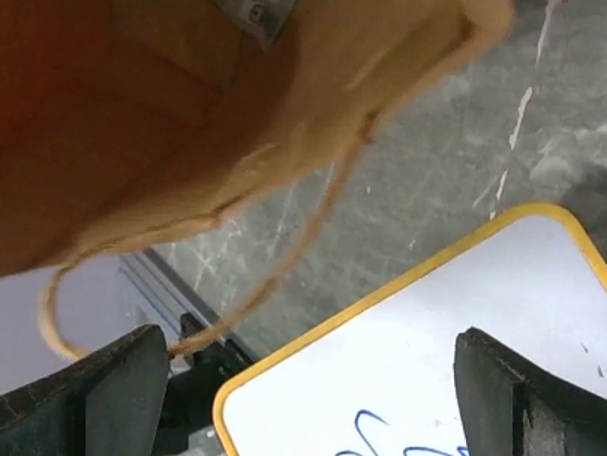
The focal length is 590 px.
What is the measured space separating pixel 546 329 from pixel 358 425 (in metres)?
0.100

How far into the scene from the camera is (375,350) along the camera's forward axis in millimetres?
279

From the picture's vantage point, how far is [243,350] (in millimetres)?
588

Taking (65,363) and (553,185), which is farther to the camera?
(65,363)

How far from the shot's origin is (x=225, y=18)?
1.256 feet

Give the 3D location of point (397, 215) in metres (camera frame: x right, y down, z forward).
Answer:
(0.058, -0.008, 0.363)

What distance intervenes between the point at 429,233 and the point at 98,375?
0.265 metres

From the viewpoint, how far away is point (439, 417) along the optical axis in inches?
10.33

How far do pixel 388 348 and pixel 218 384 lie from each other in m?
0.347

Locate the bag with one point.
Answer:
(143,102)

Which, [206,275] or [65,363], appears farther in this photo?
[65,363]

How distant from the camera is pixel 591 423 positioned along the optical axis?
0.077m

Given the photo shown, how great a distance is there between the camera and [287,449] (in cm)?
29.7

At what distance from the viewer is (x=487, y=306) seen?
0.256 metres

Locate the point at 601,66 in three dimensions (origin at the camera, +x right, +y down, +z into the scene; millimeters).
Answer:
(125, -67, 243)

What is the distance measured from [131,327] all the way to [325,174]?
55.4cm

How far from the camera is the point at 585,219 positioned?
0.264 meters

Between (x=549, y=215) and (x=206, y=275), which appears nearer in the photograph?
(x=549, y=215)
